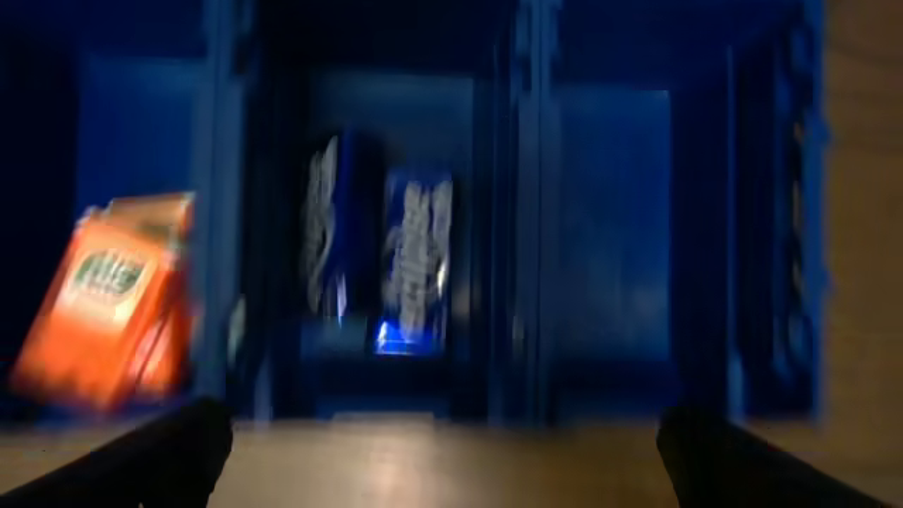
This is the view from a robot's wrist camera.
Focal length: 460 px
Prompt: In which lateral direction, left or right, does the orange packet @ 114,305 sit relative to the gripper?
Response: I'm going with left.

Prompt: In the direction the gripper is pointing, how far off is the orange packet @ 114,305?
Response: The orange packet @ 114,305 is 6.1 cm ahead.

